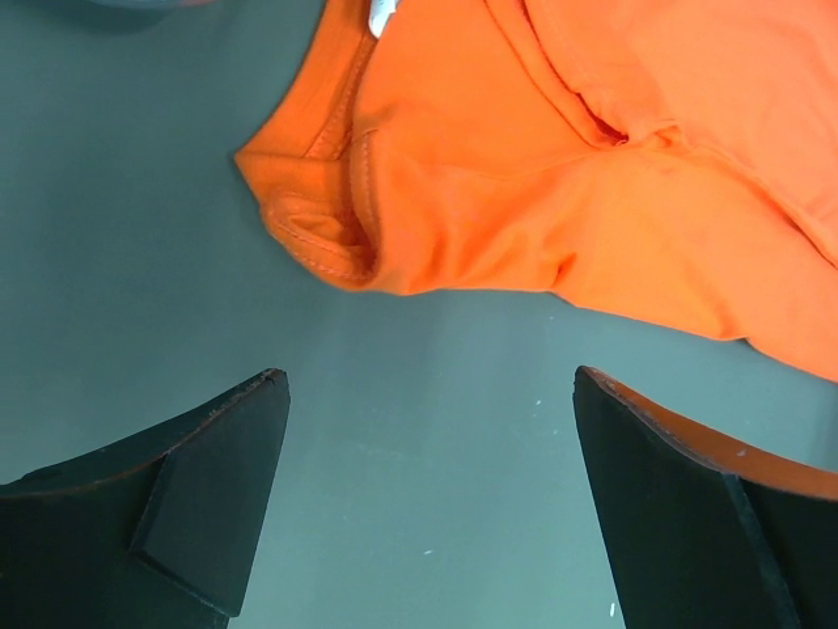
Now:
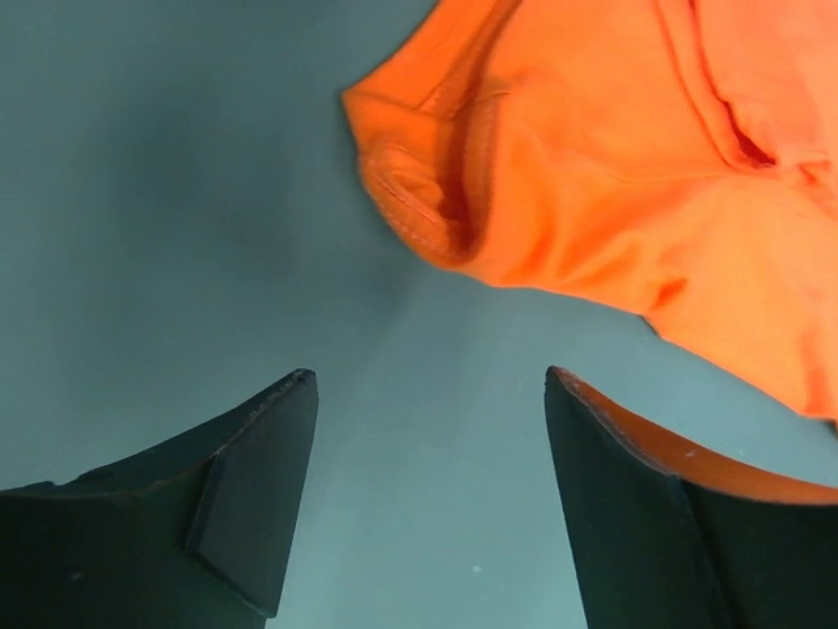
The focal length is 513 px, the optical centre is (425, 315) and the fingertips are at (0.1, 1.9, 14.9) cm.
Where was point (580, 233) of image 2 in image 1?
[472, 234]
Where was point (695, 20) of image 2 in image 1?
[534, 31]
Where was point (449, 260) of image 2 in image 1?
[356, 281]
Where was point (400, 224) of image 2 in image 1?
[307, 260]
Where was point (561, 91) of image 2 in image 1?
[427, 115]
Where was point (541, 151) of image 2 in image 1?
[418, 171]
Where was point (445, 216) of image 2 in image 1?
[346, 244]
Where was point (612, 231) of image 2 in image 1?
[500, 226]
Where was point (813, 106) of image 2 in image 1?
[650, 84]
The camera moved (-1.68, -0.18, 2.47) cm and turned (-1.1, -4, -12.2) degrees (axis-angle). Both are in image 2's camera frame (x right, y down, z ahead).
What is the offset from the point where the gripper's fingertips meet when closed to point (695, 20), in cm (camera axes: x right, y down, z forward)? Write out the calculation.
In image 1: (534, 31)
Lens distortion: small
Without the rotation = (534, 31) rotated by (1.1, 4, 12.2) degrees = (634, 46)
Shift in x = 634 - 695 = -61 px
Pixels from centre = 634 - 425 = 209 px
Depth = (focal length * move right - pixels from centre * move ahead) / shift = (513 * (-1.68) - 209 * 2.47) / (-61) = (-861.84 - 516.23) / (-61) = -1378.07 / (-61) = 22.6 cm
Right of the camera: about 12.1 cm
Down from the camera: about -13.2 cm
Offset = (right, down, depth) - fingertips = (12.1, -13.2, 22.6) - (0.1, 1.9, 14.9) = (12.0, -15.1, 7.7) cm
Between the fingers? no
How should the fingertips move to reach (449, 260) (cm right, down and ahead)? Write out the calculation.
In image 1: (356, 281)
Lens distortion: small
Without the rotation = (356, 281) rotated by (1.1, 4, 12.2) degrees = (402, 261)
Shift in x = 402 - 449 = -47 px
Pixels from centre = 402 - 425 = -23 px
Depth = (focal length * move right - pixels from centre * move ahead) / shift = (513 * (-1.68) - (-23) * 2.47) / (-47) = (-861.84 - (-56.81)) / (-47) = -805.03 / (-47) = 17.1 cm
Right of the camera = (x - centre x) * depth / focal length = (449 - 425) * 17.1 / 513 = 0.8 cm
Down from the camera = (y - centre y) * depth / focal length = (260 - 315) * 17.1 / 513 = -1.8 cm
Offset = (right, down, depth) - fingertips = (0.8, -1.8, 17.1) - (0.1, 1.9, 14.9) = (0.7, -3.7, 2.2) cm
Between the fingers? no
